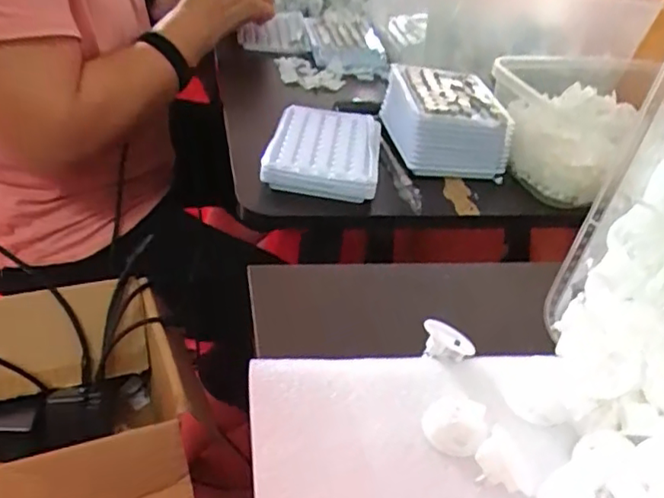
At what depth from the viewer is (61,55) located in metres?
0.517

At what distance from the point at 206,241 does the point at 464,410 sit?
62.4cm

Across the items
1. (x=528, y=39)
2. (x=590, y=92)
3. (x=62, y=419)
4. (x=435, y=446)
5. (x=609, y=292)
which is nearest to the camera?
(x=435, y=446)

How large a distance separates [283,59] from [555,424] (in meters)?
0.540

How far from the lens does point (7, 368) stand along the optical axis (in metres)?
0.589

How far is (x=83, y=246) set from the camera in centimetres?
70.0

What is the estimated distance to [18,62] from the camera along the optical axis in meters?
0.503

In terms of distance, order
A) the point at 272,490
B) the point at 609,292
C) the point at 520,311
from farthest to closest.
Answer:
the point at 520,311 > the point at 609,292 > the point at 272,490

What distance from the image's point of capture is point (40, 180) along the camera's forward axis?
2.204ft

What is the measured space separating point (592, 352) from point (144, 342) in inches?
17.82

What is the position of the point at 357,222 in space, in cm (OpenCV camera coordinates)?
(2.2, -2.2, 51.5)

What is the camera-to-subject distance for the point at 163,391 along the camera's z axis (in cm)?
66.5

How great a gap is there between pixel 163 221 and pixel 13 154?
0.215m

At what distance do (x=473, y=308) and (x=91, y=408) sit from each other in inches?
14.82

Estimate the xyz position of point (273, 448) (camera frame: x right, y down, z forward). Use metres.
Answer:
(-0.028, 0.097, 0.294)

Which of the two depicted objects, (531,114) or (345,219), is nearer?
(345,219)

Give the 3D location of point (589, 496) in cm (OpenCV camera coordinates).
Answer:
(11.9, 11.4, 28.1)

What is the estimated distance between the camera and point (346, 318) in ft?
1.491

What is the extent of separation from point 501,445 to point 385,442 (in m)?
0.057

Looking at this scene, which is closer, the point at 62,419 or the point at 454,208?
the point at 454,208

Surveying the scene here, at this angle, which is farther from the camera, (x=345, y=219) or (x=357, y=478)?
(x=345, y=219)

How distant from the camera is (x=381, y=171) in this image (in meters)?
0.539

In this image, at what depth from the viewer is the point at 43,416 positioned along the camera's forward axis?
1.923ft
